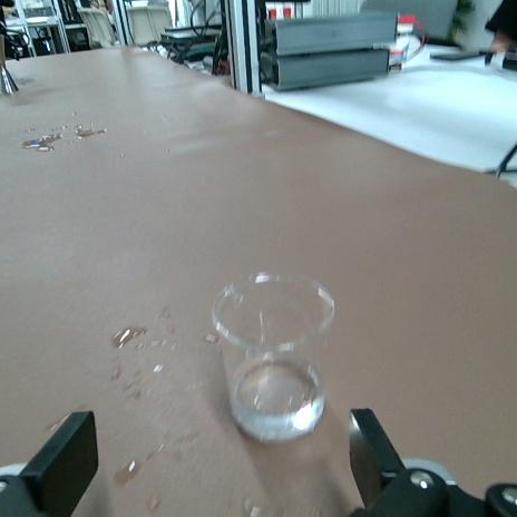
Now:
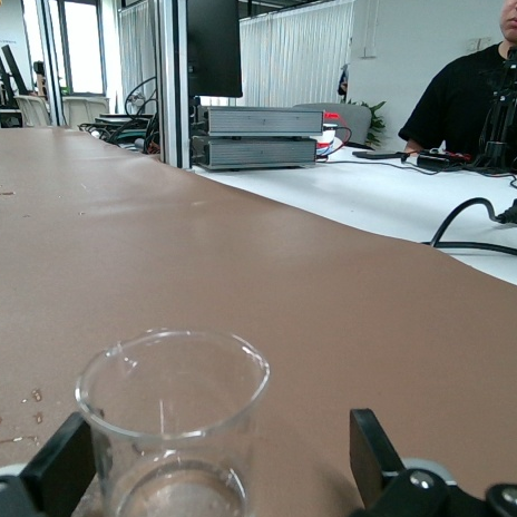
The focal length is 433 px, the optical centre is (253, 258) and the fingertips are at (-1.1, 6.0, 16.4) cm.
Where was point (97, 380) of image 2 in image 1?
[222, 311]
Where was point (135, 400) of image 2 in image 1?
[244, 321]
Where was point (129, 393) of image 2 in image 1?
[241, 317]
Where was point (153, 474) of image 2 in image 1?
[257, 366]
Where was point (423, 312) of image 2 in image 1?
[477, 245]
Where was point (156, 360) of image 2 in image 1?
[257, 296]
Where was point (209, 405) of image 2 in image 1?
[290, 323]
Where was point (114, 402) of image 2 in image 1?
[232, 323]
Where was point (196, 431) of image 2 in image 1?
[286, 344]
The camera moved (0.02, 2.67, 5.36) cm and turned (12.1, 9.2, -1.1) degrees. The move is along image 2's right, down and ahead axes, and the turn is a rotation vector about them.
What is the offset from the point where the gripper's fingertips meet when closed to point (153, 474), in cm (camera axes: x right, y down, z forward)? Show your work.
Match in image 1: (257, 366)
Lens distortion: small
Without the rotation = (257, 366) rotated by (-12.1, -9.2, 1.1) degrees = (181, 472)
Shift in x = 181 - 153 = 28 px
Pixels from centre = 181 - 253 = -72 px
Depth = (focal length · move right - pixels from centre · move ahead) / shift = (433 · 0.02 - (-72) · 5.36) / 28 = (8.66 - (-385.92)) / 28 = 394.58 / 28 = 14.1 cm
Right of the camera = (x - centre x) · depth / focal length = (153 - 253) · 14.1 / 433 = -3.3 cm
Down from the camera = (y - centre y) · depth / focal length = (474 - 258) · 14.1 / 433 = 7.0 cm
Offset = (right, down, depth) - fingertips = (-3.3, 7.0, 14.1) - (-1.1, 6.0, 16.4) = (-2.2, 1.0, -2.3) cm
Between the fingers? maybe
